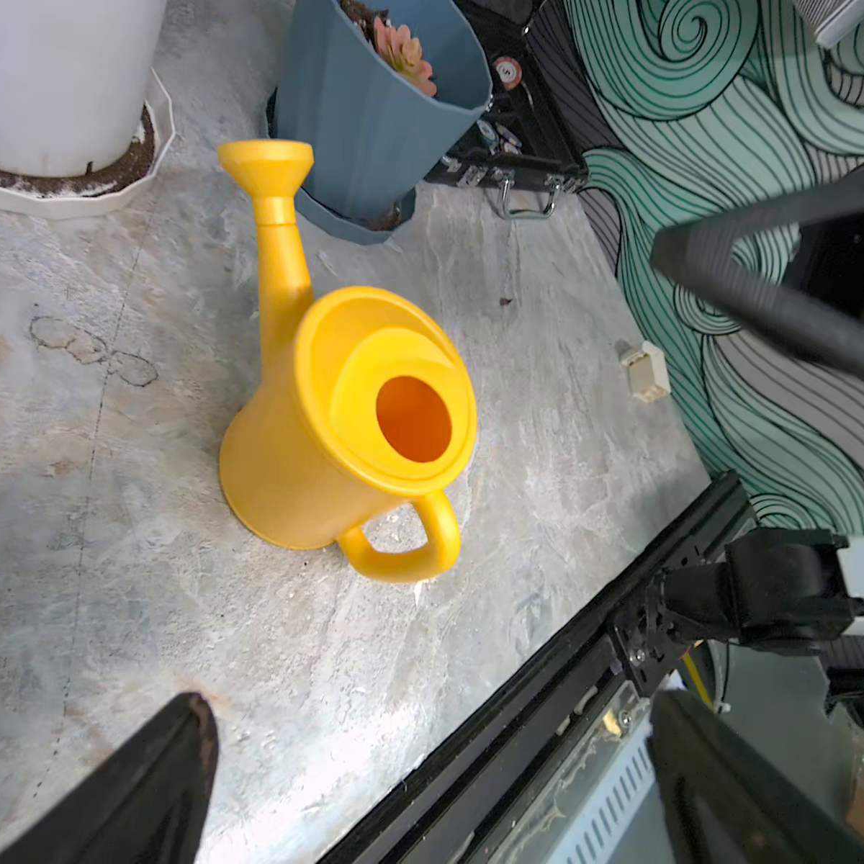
1. Tell me the sideways offset of the yellow watering can relative to the end effector. I need it in centimetres. No need to be exact.
3 centimetres left
2. Do I correct left or right to get aligned with the succulent seen at <401, 49>?
left
3. Please report the up or down distance, in the wrist camera image, between the gripper's pointing line and the succulent seen at <401, 49>. I need it in centimetres. No need to be exact.
16 centimetres up
4. What's the along-axis gap between the gripper tips and the yellow watering can in centimetres? No need to be exact.
around 11 centimetres
